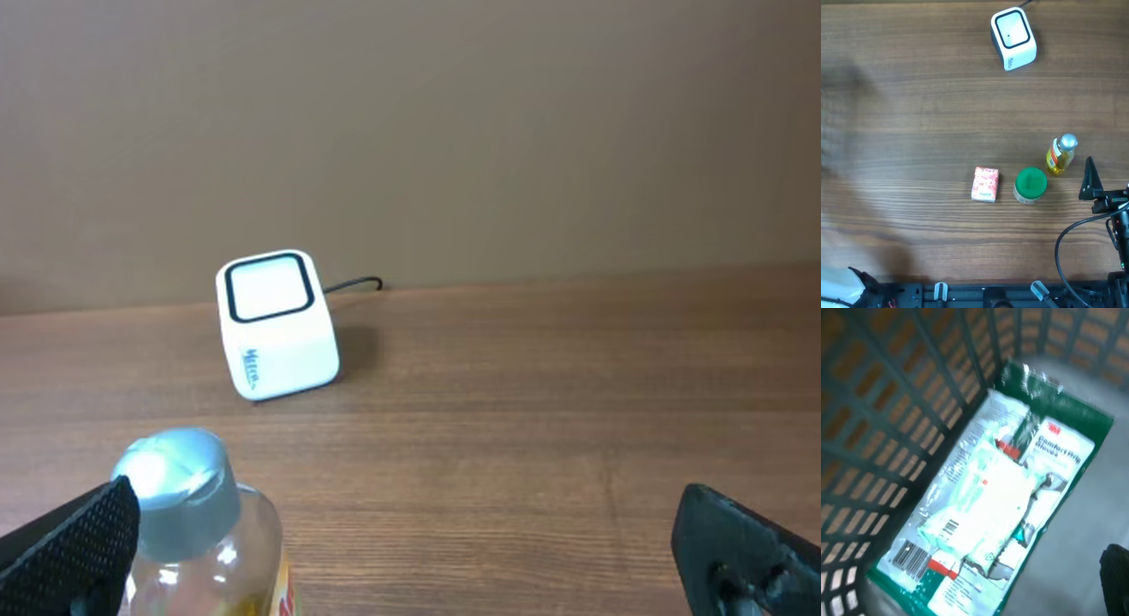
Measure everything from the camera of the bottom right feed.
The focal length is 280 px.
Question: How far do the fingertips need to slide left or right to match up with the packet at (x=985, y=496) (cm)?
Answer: Right 2.6 cm.

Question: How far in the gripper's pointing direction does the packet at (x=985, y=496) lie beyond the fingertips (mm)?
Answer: Approximately 155 mm.

